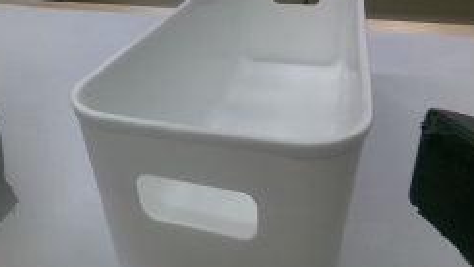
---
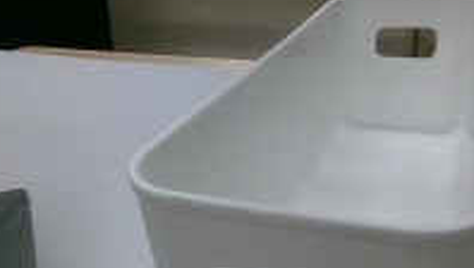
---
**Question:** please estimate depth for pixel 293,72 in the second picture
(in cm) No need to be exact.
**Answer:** 28

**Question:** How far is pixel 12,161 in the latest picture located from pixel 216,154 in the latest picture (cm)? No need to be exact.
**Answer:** 24

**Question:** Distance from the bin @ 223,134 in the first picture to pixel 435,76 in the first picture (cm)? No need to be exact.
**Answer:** 30

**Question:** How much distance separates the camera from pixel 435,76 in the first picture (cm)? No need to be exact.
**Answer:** 37

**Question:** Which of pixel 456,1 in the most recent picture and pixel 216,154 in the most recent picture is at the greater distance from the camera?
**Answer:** pixel 456,1 in the most recent picture

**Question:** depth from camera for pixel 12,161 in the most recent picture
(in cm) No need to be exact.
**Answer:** 38

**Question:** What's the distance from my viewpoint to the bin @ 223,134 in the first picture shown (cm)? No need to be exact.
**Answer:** 12

